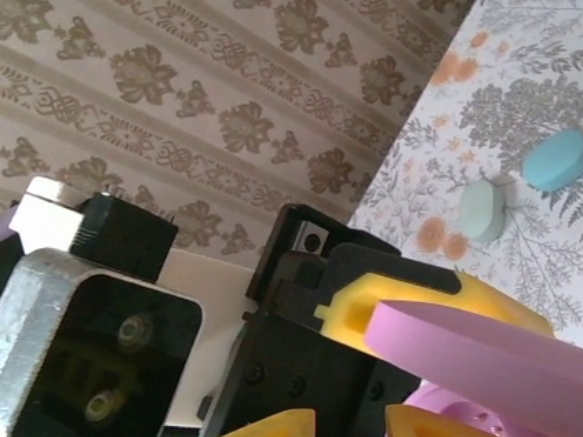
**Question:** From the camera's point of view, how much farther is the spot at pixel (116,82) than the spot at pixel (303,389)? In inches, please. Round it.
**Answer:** 18 inches

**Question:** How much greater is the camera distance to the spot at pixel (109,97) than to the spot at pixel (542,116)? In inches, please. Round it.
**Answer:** 5 inches

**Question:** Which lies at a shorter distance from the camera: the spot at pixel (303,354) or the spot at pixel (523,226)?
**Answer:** The spot at pixel (303,354)

